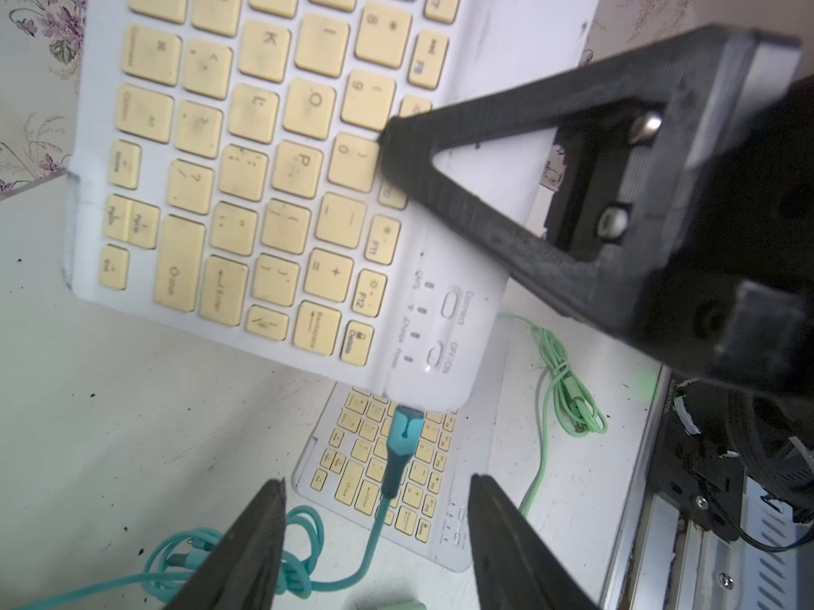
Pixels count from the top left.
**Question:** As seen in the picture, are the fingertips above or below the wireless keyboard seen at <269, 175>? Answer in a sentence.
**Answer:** The fingertips appear below the wireless keyboard seen at <269, 175> in the picture.

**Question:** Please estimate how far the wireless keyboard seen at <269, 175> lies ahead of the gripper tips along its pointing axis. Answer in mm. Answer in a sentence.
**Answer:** In the gripper's forward direction, the gap from the tips to the wireless keyboard seen at <269, 175> measures 53 millimetres.

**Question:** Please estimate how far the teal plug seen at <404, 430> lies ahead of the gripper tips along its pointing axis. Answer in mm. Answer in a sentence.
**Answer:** In the gripper's forward direction, the gap from the tips to the teal plug seen at <404, 430> measures 24 millimetres.

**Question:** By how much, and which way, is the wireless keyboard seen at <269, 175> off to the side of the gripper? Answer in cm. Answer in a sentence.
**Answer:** Seen from the wrist camera, the wireless keyboard seen at <269, 175> is offset from the fingertips by 4 centimetres left.

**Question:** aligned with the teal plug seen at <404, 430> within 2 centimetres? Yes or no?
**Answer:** yes

